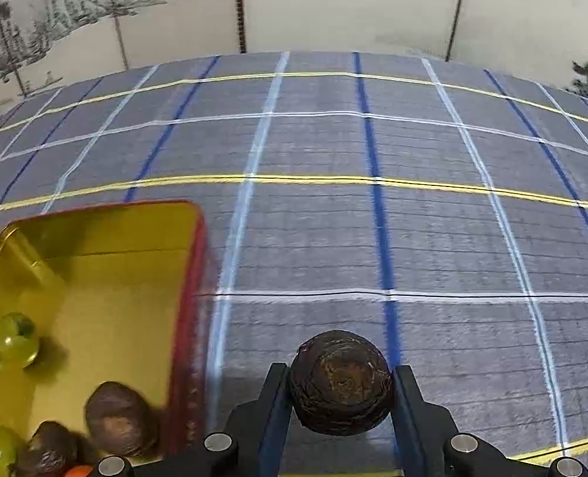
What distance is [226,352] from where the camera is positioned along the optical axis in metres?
0.196

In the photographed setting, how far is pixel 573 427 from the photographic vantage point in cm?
14.4

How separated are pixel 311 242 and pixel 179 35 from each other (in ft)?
2.883

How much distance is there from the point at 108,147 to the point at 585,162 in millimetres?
546

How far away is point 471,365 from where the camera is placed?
0.592ft

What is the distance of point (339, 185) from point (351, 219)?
0.039m

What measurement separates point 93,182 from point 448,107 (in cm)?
39.1

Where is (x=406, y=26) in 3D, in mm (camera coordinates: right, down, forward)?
(243, -510, 711)

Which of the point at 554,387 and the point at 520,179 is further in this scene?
the point at 520,179

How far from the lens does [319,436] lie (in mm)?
161

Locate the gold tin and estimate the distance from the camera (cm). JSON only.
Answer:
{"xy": [104, 219], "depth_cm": 22.0}

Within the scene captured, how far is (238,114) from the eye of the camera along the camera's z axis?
0.367 m

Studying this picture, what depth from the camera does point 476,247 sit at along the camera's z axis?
23.7cm

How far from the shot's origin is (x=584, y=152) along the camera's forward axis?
0.333 metres

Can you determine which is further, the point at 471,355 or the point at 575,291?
the point at 575,291

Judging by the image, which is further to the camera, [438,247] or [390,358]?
[438,247]

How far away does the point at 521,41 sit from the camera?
0.638m

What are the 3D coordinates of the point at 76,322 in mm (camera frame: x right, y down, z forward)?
(-152, 53, 211)
